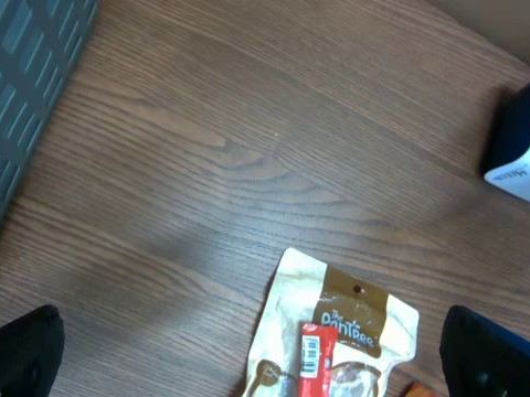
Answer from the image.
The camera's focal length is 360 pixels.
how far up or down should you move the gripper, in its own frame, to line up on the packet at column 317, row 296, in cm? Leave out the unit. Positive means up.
-14.9
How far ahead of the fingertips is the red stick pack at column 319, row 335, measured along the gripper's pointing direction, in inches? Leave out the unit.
6.0
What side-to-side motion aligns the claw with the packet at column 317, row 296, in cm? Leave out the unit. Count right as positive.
6.4
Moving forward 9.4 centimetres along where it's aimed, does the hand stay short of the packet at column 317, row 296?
yes
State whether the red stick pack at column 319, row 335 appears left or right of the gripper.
right
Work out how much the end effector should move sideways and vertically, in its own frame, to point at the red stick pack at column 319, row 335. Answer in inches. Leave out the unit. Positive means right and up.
[2.5, -6.6]
